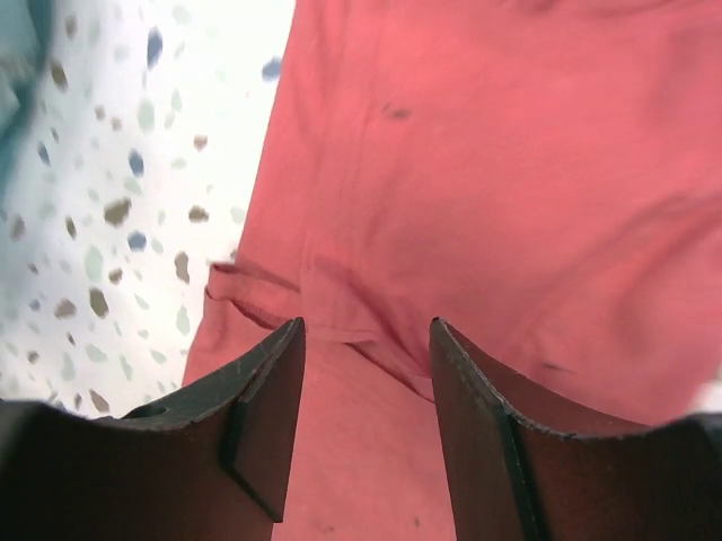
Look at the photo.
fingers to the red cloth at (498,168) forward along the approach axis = 0.095 meters
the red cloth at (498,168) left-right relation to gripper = right
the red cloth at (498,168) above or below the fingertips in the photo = above
